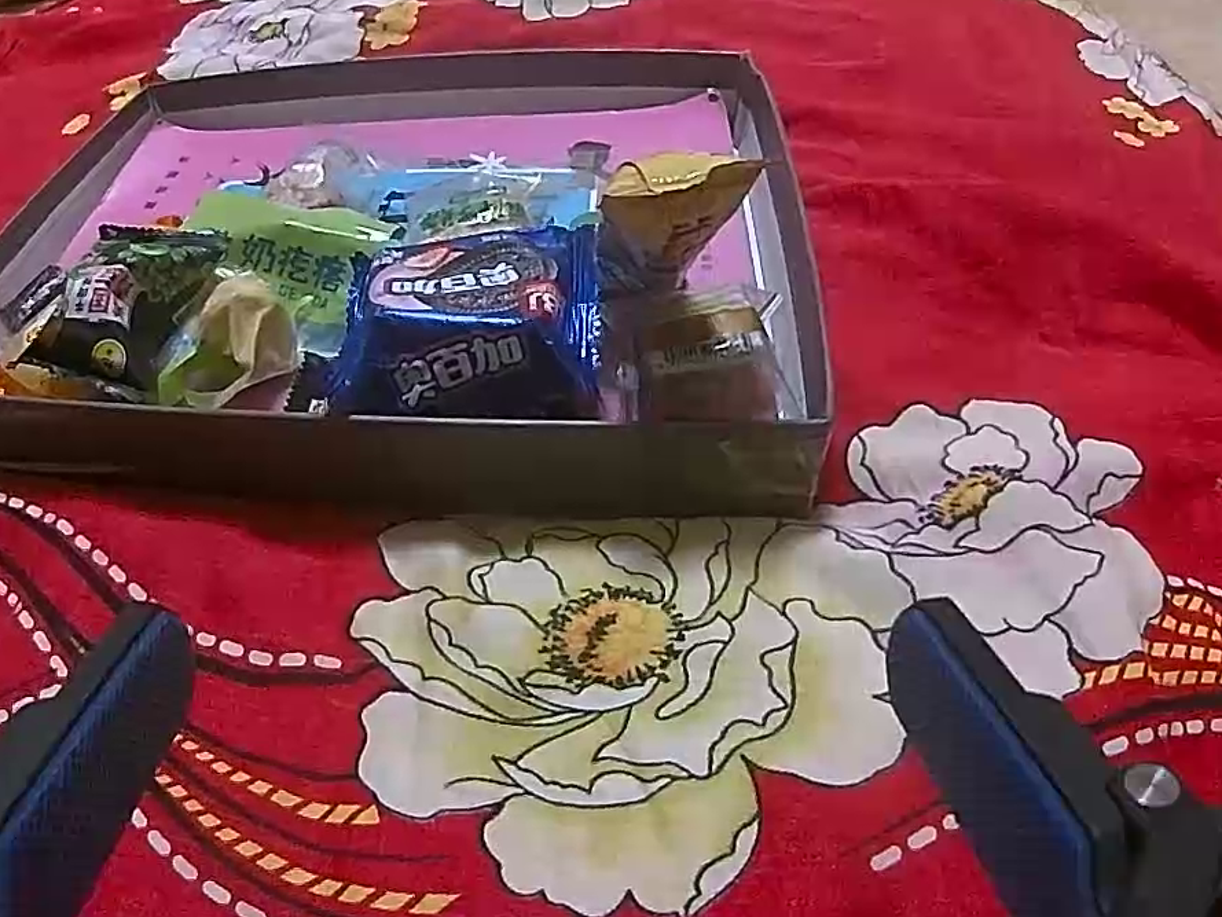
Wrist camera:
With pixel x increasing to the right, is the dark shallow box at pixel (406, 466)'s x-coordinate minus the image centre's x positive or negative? negative
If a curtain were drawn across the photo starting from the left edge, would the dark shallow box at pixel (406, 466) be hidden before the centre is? yes
